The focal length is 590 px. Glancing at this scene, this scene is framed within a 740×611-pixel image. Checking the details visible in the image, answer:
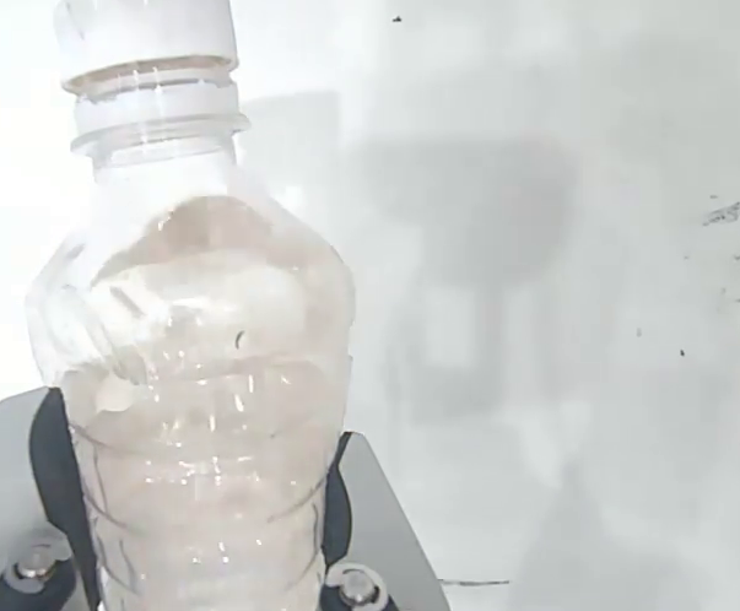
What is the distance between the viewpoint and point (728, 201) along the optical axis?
0.684 ft

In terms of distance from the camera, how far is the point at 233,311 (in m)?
0.095

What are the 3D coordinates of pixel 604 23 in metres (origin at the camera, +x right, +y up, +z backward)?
(0.062, 0.075, -0.197)

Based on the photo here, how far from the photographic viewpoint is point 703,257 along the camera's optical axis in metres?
0.211

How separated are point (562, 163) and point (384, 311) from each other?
65 millimetres

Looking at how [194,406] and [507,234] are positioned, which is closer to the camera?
[194,406]

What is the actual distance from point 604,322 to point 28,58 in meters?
0.203

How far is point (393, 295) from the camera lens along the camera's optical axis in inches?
8.26

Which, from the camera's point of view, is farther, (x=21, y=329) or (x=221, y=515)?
(x=21, y=329)

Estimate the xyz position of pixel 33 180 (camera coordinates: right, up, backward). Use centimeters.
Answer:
(-11.3, 4.6, -19.3)

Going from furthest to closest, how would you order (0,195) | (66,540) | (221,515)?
(0,195) → (221,515) → (66,540)

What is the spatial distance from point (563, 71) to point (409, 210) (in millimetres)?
54

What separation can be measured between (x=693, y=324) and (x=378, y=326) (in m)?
0.097

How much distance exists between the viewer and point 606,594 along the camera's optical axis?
235 millimetres

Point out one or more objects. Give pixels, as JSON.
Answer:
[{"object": "water bottle", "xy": [190, 347]}]

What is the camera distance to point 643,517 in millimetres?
228

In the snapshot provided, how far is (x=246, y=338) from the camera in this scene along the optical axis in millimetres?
96

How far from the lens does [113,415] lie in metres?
0.095
